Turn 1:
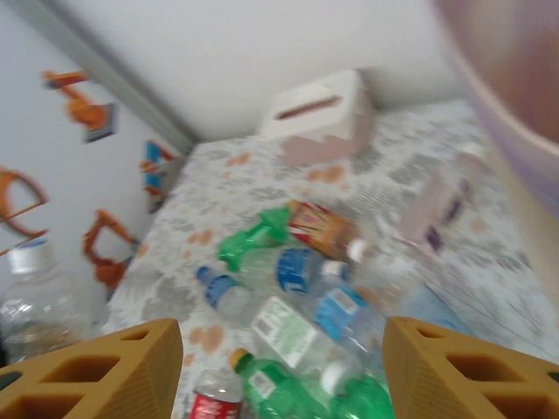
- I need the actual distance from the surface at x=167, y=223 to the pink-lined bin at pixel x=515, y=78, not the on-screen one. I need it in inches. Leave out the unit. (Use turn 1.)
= 29.3
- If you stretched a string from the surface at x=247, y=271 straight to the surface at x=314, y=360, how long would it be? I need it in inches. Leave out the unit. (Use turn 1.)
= 6.7
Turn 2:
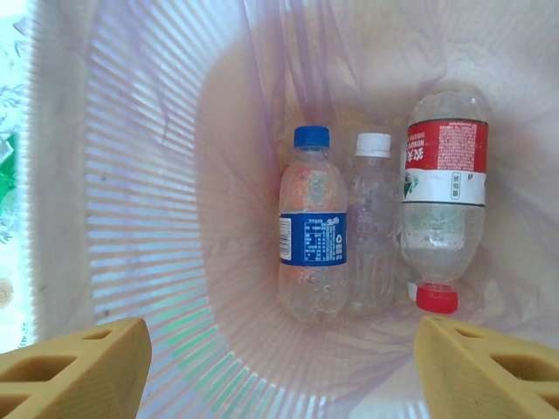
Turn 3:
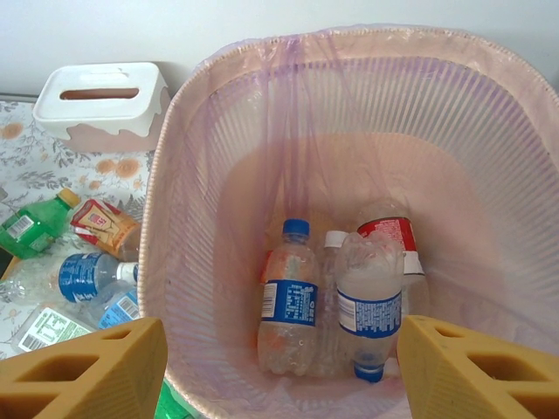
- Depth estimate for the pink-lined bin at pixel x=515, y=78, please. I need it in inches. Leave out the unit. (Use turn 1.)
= 9.7
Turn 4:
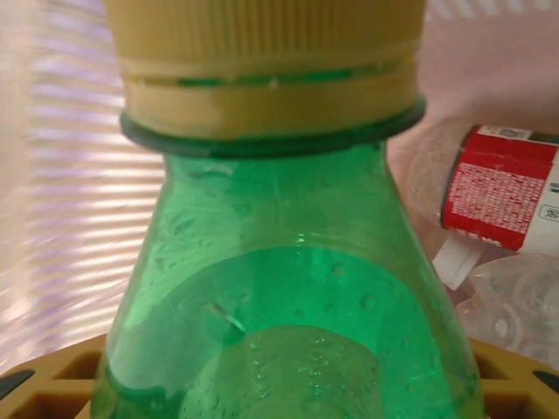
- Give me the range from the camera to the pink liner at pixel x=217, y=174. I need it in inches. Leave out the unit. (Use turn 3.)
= 11.0
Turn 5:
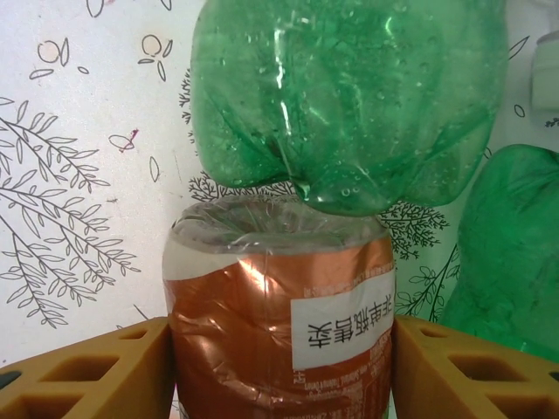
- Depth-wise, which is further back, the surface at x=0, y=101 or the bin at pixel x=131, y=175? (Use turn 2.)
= surface at x=0, y=101
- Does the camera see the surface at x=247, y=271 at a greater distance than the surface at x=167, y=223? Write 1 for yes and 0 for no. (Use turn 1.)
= 0
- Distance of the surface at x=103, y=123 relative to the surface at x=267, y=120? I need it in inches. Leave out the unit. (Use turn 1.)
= 17.9
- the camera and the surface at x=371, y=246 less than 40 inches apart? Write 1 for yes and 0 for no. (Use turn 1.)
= 1
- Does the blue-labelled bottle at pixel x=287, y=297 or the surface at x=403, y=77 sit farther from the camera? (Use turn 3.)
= blue-labelled bottle at pixel x=287, y=297
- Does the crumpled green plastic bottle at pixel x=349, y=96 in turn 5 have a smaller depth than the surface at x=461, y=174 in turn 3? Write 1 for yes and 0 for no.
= 1
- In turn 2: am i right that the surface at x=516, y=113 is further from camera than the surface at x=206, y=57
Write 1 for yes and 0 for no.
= 1
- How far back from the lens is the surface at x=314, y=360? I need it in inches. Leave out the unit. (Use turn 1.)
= 15.7
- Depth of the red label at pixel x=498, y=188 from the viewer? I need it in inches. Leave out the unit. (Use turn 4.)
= 6.4
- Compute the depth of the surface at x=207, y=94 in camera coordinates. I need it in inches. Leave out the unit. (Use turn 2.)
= 7.8
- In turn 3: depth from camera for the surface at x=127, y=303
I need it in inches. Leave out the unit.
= 15.6
